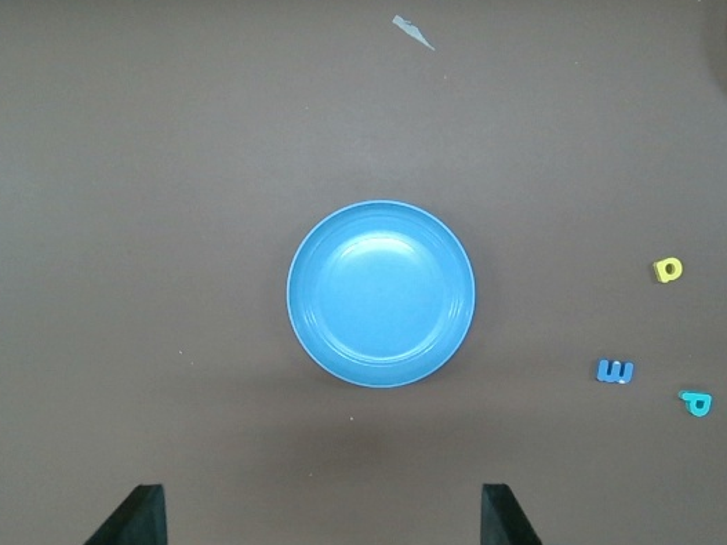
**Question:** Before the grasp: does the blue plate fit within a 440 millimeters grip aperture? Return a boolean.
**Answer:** True

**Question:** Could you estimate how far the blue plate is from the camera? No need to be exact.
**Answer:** 581 millimeters

